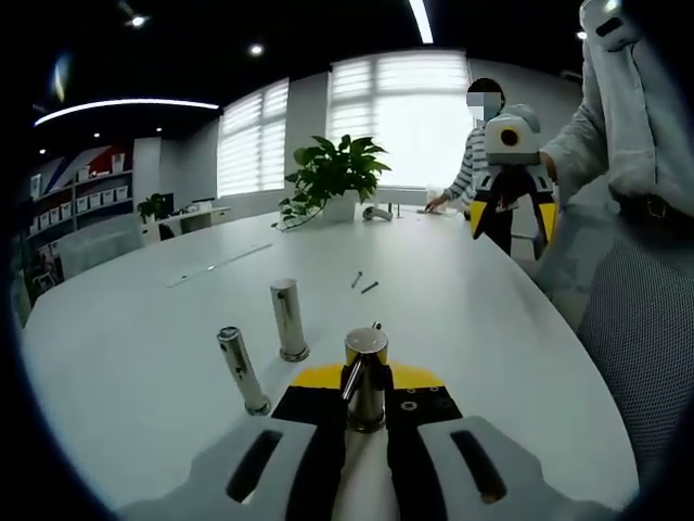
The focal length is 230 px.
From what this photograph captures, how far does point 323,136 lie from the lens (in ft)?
8.231

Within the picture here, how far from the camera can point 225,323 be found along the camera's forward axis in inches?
8.24

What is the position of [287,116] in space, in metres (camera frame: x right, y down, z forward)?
(-1.040, -2.072, 2.597)

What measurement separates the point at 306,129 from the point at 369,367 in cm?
315.0

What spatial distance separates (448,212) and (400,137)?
1321mm

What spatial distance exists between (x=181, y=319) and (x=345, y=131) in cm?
279.0

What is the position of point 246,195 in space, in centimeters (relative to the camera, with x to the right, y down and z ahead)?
(-188.0, -112.3, 327.2)

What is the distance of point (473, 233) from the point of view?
0.225 m

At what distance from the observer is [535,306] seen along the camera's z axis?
23.8cm

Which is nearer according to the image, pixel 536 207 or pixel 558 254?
pixel 536 207

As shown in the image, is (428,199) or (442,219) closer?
(442,219)

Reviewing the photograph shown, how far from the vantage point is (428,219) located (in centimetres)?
104.6

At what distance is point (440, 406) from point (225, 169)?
4.471 m

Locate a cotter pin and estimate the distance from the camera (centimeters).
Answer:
(355,375), 9.0 centimeters

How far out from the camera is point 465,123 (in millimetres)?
1928

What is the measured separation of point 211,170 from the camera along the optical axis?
3381 millimetres

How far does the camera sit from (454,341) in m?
0.192
